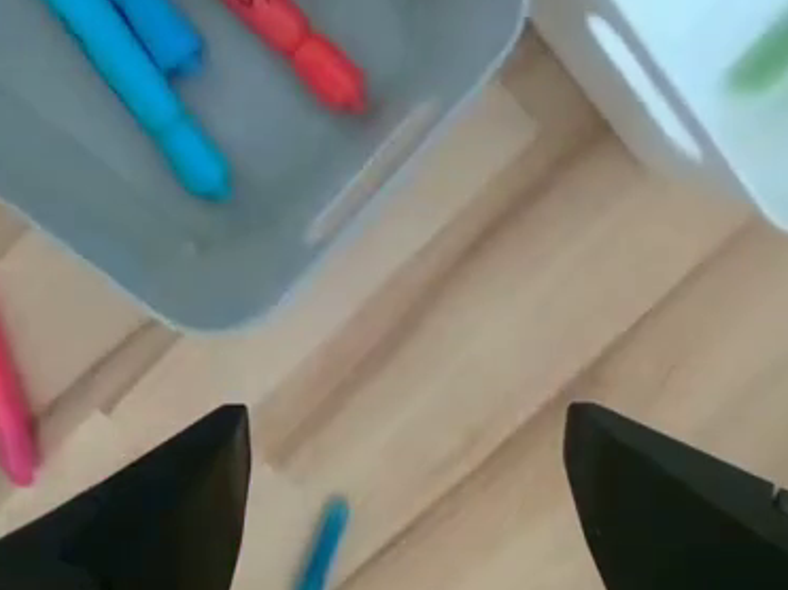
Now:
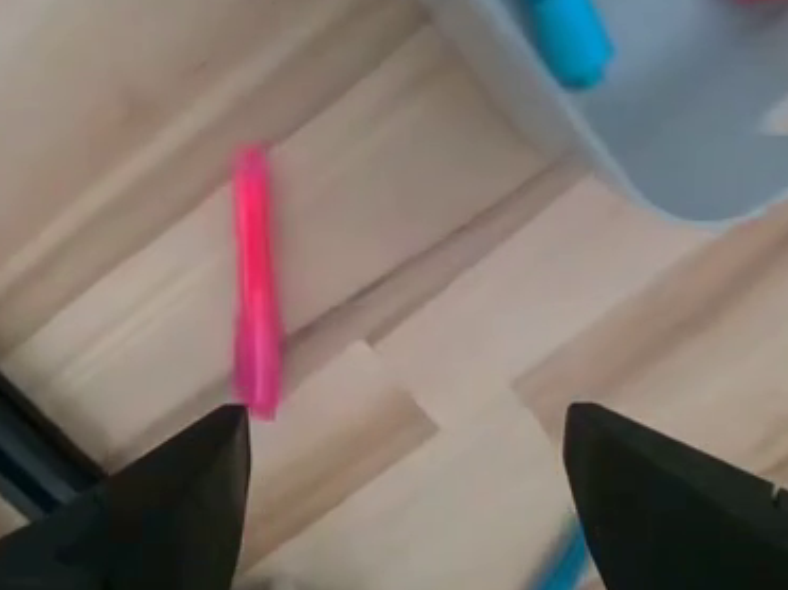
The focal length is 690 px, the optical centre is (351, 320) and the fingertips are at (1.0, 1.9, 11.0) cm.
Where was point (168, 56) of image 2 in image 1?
out of view
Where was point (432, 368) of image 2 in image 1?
[162, 425]
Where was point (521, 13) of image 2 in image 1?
[148, 144]
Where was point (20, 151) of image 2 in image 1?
out of view
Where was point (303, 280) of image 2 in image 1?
[38, 370]
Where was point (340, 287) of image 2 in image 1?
[70, 372]
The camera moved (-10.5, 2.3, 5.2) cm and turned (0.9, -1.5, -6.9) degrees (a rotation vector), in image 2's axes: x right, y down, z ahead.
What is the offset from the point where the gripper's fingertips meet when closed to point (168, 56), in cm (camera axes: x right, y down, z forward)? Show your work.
Match in image 1: out of view, so can't triangulate
Estimated depth ~ 20.3 cm
Right of the camera = (x - centre x) * depth / focal length = (168 - 351) * 20.3 / 690 = -5.4 cm
Down from the camera = (y - centre y) * depth / focal length = (56 - 320) * 20.3 / 690 = -7.8 cm
Offset = (right, down, depth) - fingertips = (-5.4, -7.8, 20.3) - (1.0, 1.9, 11.0) = (-6.4, -9.7, 9.3) cm
Between the fingers? no
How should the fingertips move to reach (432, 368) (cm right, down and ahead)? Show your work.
Match in image 1: (162, 425)
Lens distortion: small
With the camera's turn undone = (162, 425) rotated by (-0.9, 1.5, 6.9) degrees = (169, 413)
Shift in x = 169 - 432 = -263 px
Pixels from centre = 169 - 351 = -182 px
Depth = (focal length * move right - pixels from centre * move ahead) / shift = (690 * (-10.5) - (-182) * 5.2) / (-263) = (-7245 - (-946.4)) / (-263) = -6298.6 / (-263) = 23.9 cm
Right of the camera = (x - centre x) * depth / focal length = (432 - 351) * 23.9 / 690 = 2.8 cm
Down from the camera = (y - centre y) * depth / focal length = (368 - 320) * 23.9 / 690 = 1.7 cm
Offset = (right, down, depth) - fingertips = (2.8, 1.7, 23.9) - (1.0, 1.9, 11.0) = (1.8, -0.2, 12.9) cm
Between the fingers? no
